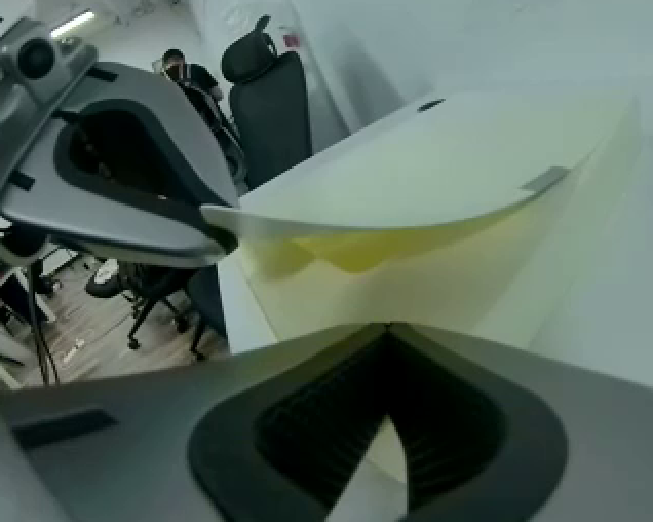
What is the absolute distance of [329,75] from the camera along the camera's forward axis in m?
1.16

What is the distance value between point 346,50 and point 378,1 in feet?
1.03

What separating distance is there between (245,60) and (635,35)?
1.11 meters

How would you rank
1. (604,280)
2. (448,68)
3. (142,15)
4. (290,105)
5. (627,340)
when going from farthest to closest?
(142,15), (290,105), (448,68), (604,280), (627,340)

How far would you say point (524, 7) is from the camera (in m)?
0.33

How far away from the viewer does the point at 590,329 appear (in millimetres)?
135

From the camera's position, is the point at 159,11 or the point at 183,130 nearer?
the point at 183,130

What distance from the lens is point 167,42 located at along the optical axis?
3.98m

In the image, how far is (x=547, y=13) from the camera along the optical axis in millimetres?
306

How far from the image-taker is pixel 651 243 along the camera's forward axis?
0.13 meters

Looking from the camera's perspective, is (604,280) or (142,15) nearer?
(604,280)

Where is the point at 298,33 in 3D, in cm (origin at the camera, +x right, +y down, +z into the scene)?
(-16.6, -96.2, 113.2)

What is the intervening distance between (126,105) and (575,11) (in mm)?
563

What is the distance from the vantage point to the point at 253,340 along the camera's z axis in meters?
0.28

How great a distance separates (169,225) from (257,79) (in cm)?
107.4

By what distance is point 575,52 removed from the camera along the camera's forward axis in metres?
0.31

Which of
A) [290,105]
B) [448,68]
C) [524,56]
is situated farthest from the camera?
[290,105]

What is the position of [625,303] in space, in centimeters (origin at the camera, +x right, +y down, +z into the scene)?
(16.2, 3.5, 12.9)

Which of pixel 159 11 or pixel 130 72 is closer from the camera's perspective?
pixel 130 72

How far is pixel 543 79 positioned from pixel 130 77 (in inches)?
23.46

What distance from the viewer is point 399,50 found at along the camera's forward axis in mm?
692

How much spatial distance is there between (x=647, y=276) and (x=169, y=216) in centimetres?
24.9

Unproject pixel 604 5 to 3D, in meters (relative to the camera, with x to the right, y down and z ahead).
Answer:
(0.379, -0.341, 0.221)
